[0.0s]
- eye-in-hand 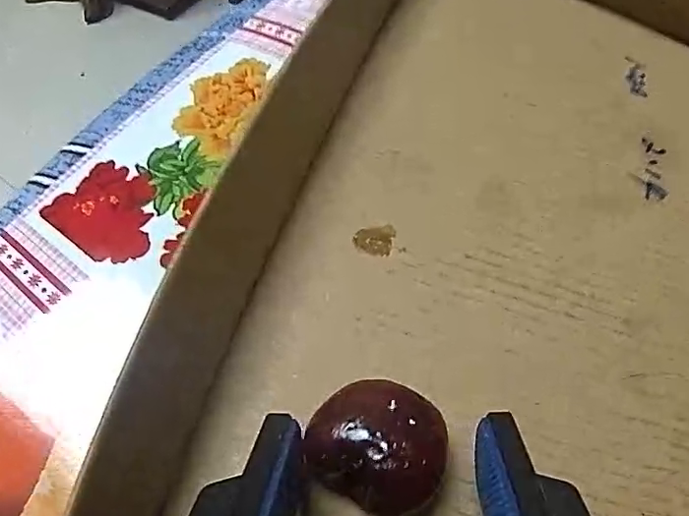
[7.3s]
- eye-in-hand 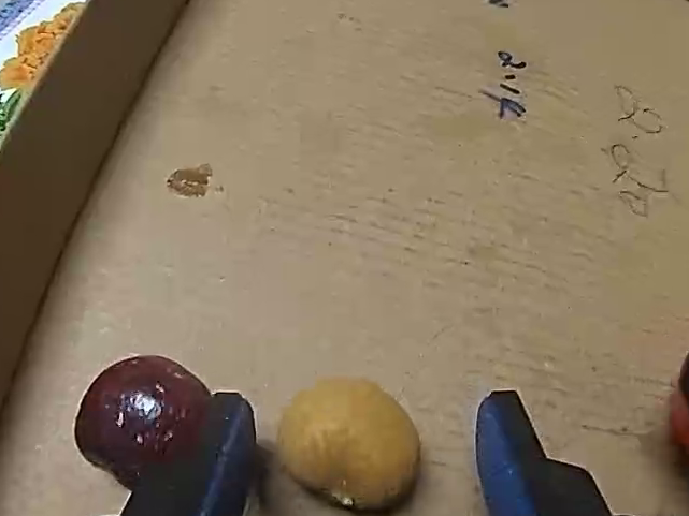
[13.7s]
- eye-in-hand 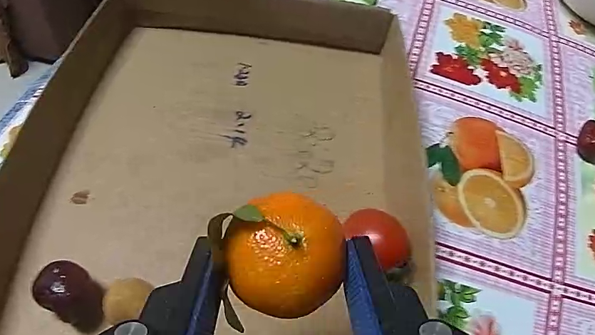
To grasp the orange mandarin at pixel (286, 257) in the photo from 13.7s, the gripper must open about 3.1 centimetres.
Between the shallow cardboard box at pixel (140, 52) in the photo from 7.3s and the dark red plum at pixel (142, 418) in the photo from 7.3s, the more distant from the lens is the shallow cardboard box.
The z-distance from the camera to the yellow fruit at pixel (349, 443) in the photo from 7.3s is 12.1 centimetres.
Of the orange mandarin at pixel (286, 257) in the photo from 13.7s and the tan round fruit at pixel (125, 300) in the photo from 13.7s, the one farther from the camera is the tan round fruit.
